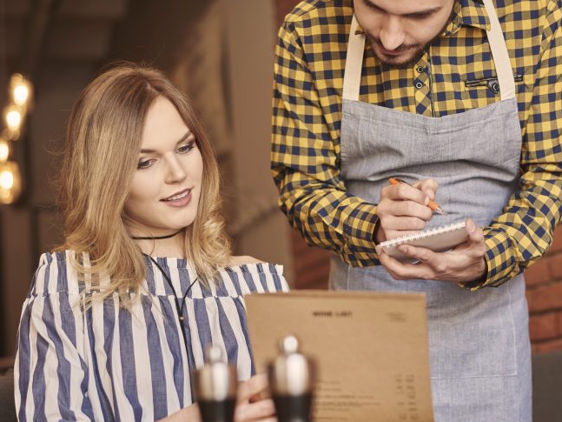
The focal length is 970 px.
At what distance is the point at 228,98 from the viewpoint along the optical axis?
613 centimetres

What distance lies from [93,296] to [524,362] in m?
0.85

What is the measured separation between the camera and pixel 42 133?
363 inches

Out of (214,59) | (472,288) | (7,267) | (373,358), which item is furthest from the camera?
(7,267)

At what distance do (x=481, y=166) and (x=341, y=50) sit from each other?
378 millimetres

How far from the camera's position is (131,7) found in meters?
7.61

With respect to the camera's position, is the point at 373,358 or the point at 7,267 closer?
the point at 373,358

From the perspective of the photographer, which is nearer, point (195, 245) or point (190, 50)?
point (195, 245)

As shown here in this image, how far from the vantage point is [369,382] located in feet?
4.08

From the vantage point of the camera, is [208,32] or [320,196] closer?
[320,196]

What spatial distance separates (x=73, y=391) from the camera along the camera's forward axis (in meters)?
1.54

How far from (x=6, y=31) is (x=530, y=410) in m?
6.89

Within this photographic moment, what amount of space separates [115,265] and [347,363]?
0.64m

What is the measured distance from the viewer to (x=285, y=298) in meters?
1.16

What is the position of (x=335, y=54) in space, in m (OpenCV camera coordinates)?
(0.11, -0.32, 2.03)

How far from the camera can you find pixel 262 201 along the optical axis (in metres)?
5.56

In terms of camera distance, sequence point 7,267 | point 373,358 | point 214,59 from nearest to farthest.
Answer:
point 373,358
point 214,59
point 7,267

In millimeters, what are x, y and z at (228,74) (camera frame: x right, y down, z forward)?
(-322, -843, 6030)

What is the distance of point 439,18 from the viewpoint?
181 cm

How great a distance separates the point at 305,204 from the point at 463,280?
35 cm

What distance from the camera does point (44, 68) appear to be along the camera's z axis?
8.90 metres

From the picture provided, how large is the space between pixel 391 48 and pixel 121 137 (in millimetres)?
518

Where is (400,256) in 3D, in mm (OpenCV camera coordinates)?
(202, 77, 1659)
